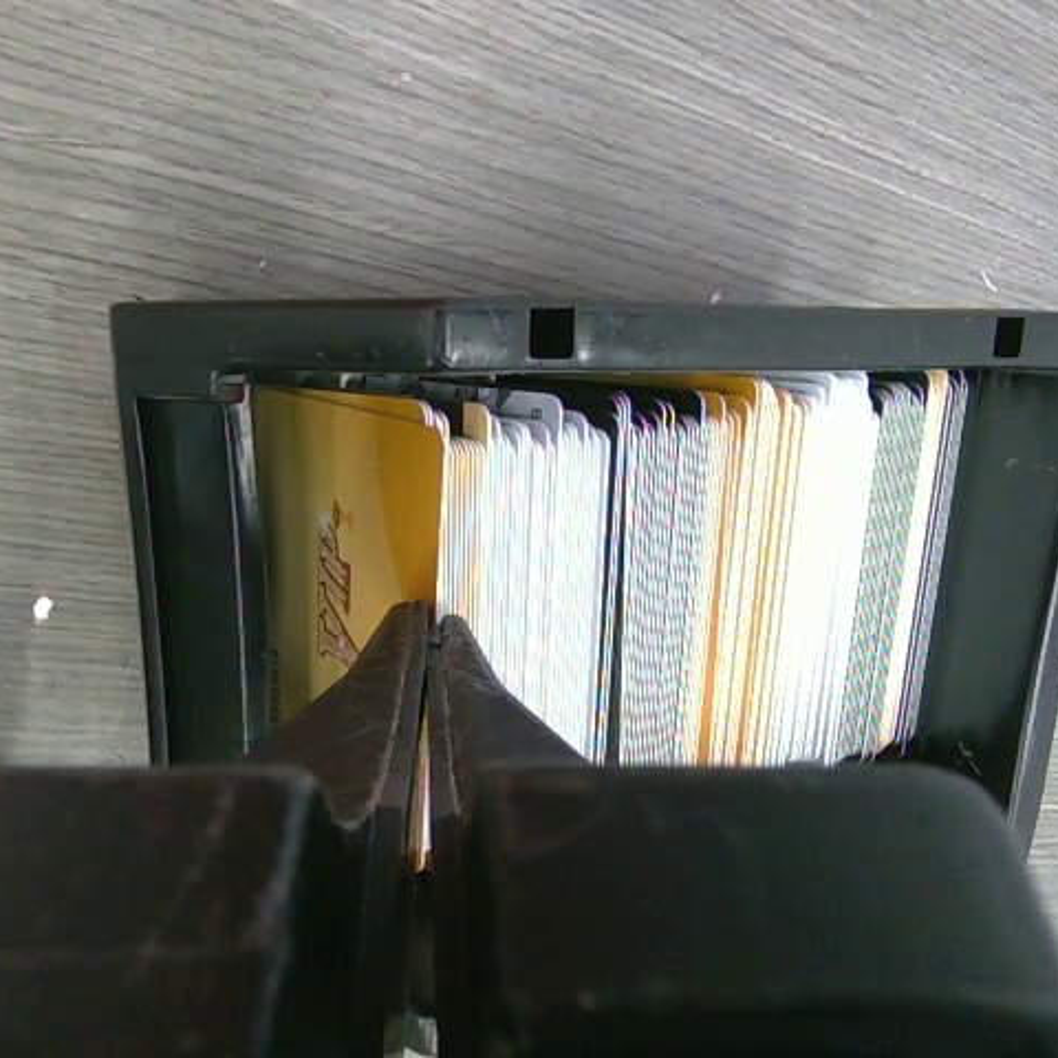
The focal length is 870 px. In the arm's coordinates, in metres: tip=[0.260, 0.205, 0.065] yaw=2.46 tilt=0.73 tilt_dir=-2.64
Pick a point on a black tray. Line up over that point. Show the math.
Black tray: at (1050, 373)
Spot straight below the gripper: (353, 561)
Offset right in the picture ~ 0.137 m
Offset up in the picture ~ 0.044 m
Picture right, in the arm's axes = (cos(yaw), sin(yaw)) = (cos(2.46), sin(2.46)) = (-0.777, 0.630)
Picture up, in the arm's axes = (-sin(yaw), cos(yaw)) = (-0.630, -0.777)
Move = offset right * picture right + offset up * picture up = 0.137 * (-0.777, 0.630) + 0.044 * (-0.630, -0.777) = (-0.134, 0.052) m
Goal = tip + move = (0.260, 0.205) + (-0.134, 0.052) = (0.126, 0.257) m
Length of the move = sqrt((-0.134)**2 + 0.052**2) = 0.144 m
Lined up before moving (within 0.02 m)? 0.144 >= 0.02, so no
